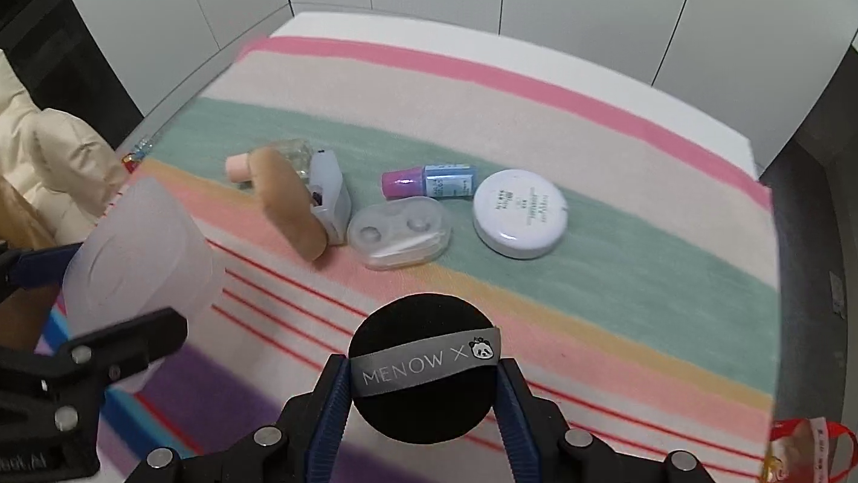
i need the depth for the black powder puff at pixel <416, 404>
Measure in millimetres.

~111 mm.

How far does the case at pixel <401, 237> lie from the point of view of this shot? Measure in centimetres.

~20 cm.

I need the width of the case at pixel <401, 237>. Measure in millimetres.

~41 mm.

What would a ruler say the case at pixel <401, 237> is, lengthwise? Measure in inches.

~2 in.

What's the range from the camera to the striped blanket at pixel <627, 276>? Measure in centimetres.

~20 cm.

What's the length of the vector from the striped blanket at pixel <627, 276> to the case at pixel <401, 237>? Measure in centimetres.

~14 cm.

